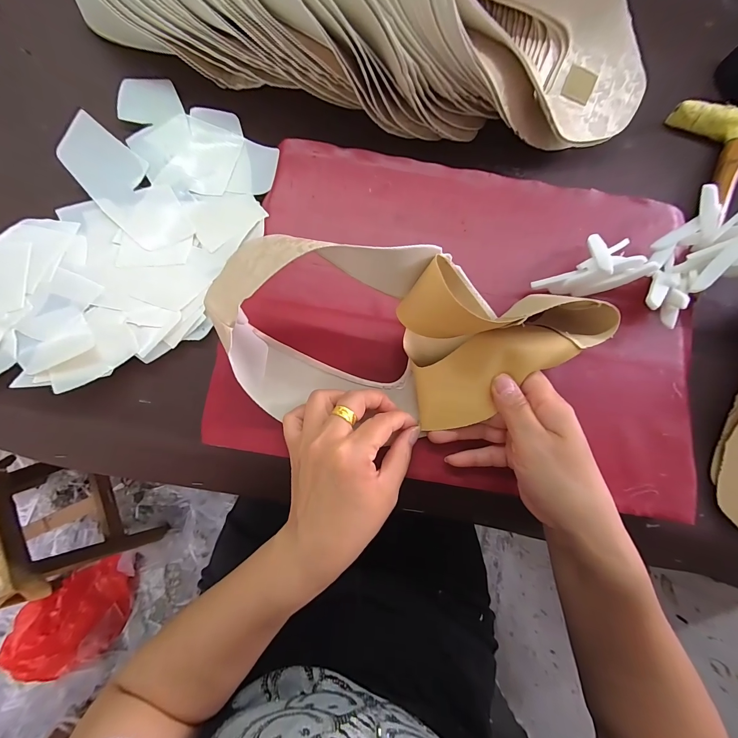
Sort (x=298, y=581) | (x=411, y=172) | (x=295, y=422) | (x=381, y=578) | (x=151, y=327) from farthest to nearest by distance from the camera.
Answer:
(x=381, y=578), (x=411, y=172), (x=151, y=327), (x=295, y=422), (x=298, y=581)

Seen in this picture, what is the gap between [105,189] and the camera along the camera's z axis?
1.025 feet

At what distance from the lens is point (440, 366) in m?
0.249

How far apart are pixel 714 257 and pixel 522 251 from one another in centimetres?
14.7

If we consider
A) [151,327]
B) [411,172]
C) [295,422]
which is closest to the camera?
[295,422]

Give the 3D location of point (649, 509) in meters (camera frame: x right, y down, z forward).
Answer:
(0.229, 0.115, 0.262)

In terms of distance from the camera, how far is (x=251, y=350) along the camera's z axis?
0.259m

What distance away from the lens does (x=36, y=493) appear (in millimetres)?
876

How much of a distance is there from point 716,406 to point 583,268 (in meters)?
0.198

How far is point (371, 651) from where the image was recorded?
31.5 centimetres

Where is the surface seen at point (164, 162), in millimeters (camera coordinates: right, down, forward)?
(-207, -209, 325)

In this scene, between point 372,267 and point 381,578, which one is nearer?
point 372,267

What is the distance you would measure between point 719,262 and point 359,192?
31.1 cm

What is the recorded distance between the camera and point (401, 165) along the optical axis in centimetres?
31.7

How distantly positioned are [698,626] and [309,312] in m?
0.570

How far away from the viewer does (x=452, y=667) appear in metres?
0.331

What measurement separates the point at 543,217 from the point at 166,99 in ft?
1.325

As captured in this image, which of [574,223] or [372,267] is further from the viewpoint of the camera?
[574,223]

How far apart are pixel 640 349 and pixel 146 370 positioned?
44.3 centimetres

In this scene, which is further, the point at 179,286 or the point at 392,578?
the point at 392,578

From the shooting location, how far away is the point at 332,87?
31.2 centimetres

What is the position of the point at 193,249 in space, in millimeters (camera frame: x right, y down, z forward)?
(-168, -114, 307)

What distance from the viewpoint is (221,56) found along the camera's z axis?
1.018ft
